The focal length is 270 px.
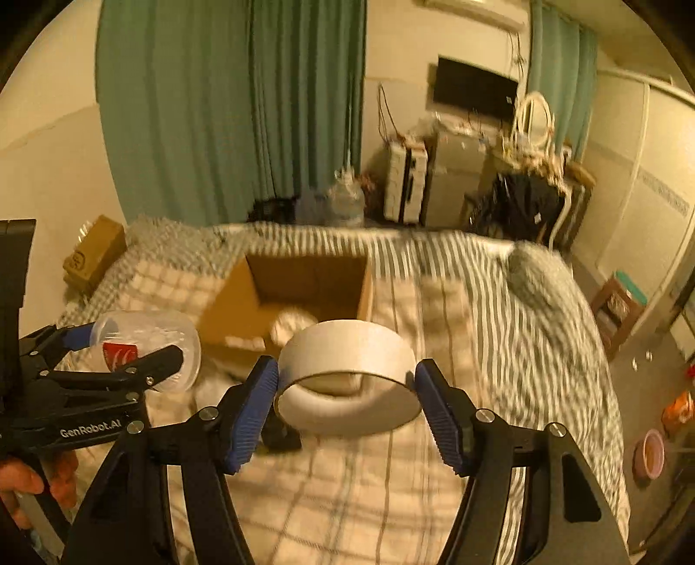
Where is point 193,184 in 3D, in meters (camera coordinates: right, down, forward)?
(-0.892, -0.616, 1.300)

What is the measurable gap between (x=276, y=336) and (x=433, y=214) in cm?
185.7

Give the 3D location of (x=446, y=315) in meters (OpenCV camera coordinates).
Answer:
(0.157, 0.040, 0.397)

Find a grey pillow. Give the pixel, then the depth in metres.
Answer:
[539,270], 0.473 metres

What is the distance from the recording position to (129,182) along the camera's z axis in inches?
32.15

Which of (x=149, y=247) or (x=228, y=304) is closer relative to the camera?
(x=228, y=304)

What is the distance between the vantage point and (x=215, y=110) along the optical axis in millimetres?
1283

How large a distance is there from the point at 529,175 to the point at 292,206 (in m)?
1.736

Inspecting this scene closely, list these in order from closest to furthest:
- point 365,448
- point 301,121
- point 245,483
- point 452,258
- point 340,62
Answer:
point 245,483 → point 365,448 → point 452,258 → point 340,62 → point 301,121

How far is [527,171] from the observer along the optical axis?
1.085 meters

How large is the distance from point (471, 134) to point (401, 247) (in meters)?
1.607

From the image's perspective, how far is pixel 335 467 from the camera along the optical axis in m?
0.262

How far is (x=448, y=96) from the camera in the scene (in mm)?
1556

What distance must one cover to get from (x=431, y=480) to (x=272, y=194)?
234.2 cm

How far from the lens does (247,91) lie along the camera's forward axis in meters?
1.533

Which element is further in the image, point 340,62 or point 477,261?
point 340,62

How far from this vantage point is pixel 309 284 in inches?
17.74

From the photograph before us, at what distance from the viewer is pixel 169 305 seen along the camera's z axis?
1.487 ft
